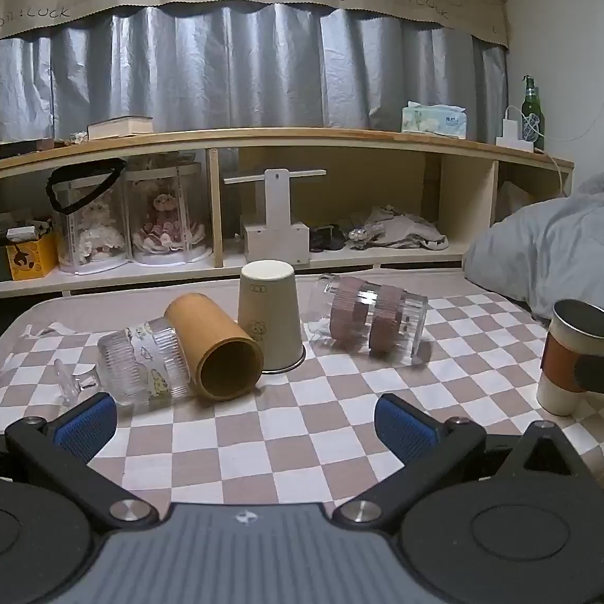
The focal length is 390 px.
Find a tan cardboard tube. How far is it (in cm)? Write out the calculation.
Location: (224, 370)
Opposite edges: (185, 356), (245, 332)
Span in pixels = sqrt((245 - 185)^2 + (356 - 332)^2) = 65 px
Actual span ≈ 6.1 cm
Depth = focal length * actual span / span in pixels = 390 * 6.1 / 65 = 36.6 cm
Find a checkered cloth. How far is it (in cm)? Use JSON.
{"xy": [300, 439], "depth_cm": 32.6}
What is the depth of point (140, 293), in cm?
76.2
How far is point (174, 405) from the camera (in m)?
0.376
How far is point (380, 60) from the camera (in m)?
0.950
